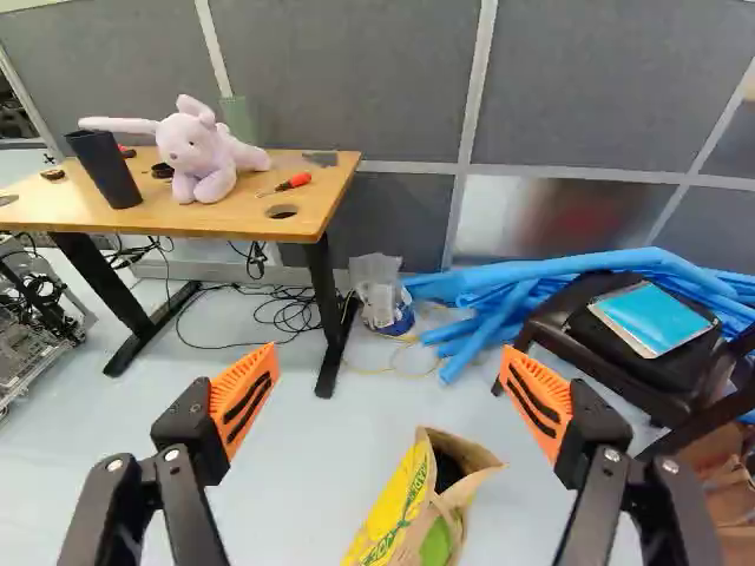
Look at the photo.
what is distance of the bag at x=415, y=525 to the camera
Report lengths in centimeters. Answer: About 56.9 cm from the camera.
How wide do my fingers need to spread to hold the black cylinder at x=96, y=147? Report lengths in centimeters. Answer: Around 7.9 cm across.
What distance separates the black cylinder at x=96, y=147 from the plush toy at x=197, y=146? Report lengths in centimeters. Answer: Roughly 19.2 cm.
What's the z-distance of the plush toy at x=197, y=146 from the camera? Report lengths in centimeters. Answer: 63.9 cm.
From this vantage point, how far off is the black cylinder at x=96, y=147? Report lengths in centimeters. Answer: Estimated at 57.5 cm.
